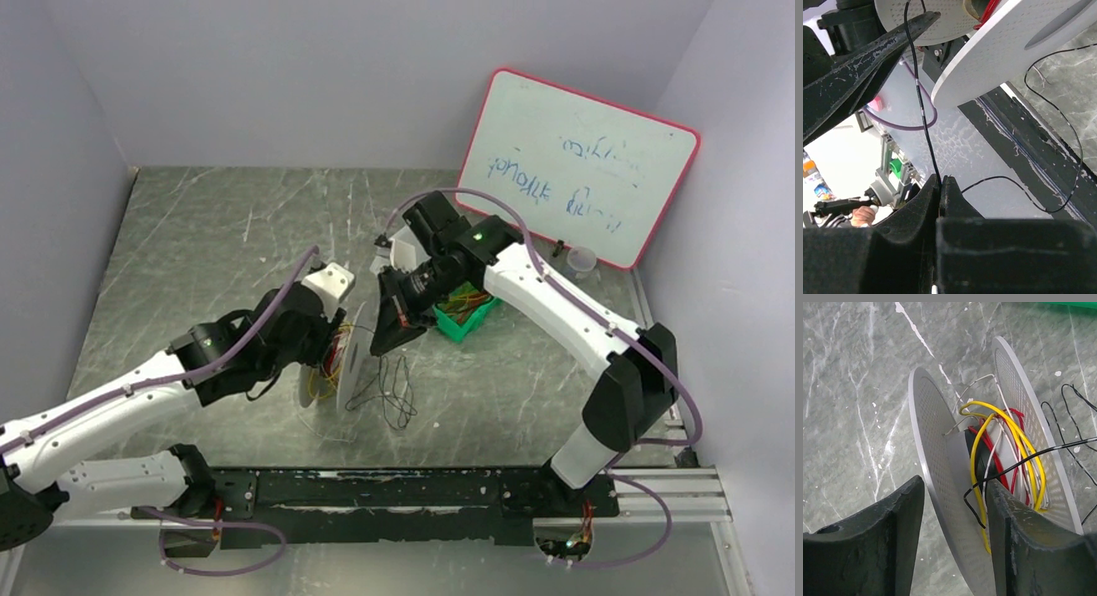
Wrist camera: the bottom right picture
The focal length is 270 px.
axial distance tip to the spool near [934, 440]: 1.2 inches
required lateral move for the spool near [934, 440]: left
